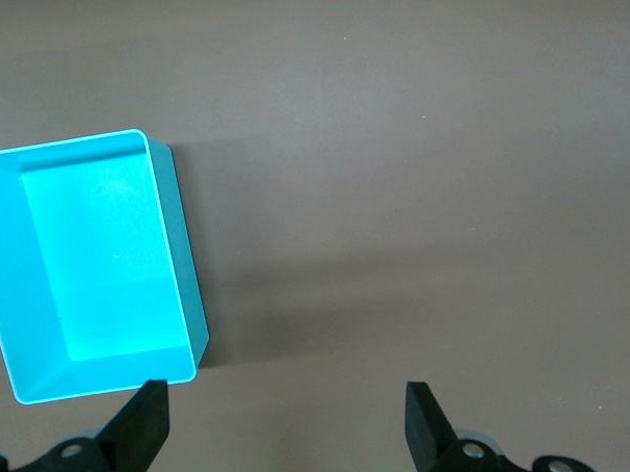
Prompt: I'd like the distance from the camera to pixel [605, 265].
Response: 587 mm.

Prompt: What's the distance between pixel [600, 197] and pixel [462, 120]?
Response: 230 mm.

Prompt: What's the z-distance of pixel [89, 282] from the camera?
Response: 599 mm.

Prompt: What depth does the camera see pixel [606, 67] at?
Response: 544 mm.

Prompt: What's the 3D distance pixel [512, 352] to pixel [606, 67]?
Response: 424 mm.

